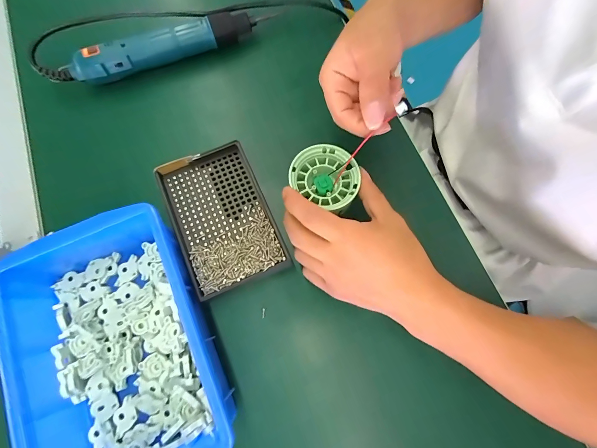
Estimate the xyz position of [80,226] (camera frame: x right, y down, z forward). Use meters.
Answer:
(-0.178, 0.002, 0.238)

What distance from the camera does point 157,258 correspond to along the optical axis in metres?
0.272

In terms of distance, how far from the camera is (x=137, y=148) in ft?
1.264

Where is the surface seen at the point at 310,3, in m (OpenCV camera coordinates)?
(0.014, -0.267, 0.351)

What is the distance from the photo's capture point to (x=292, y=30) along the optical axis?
0.361m

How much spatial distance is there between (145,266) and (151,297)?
0.035 m

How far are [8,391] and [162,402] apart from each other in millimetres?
107

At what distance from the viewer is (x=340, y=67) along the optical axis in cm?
23.5

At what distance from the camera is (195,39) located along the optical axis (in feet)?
1.098

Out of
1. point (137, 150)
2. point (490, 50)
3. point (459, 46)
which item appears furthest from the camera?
point (459, 46)

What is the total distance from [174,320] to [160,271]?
5.3 centimetres

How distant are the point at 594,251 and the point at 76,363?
1.434ft

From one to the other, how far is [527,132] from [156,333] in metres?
0.360

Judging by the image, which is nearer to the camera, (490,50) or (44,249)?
(44,249)

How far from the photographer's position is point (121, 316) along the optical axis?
0.258 meters

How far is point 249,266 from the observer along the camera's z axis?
0.863 ft

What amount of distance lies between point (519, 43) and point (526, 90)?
39 millimetres

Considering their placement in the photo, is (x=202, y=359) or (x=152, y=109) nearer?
(x=202, y=359)

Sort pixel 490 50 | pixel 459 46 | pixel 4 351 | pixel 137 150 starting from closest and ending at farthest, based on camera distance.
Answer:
pixel 4 351 < pixel 490 50 < pixel 137 150 < pixel 459 46

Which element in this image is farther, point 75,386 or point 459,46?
point 459,46

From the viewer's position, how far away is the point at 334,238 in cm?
22.7

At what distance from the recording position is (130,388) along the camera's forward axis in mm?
252

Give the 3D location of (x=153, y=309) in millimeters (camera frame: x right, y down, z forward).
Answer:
(-128, 75, 256)
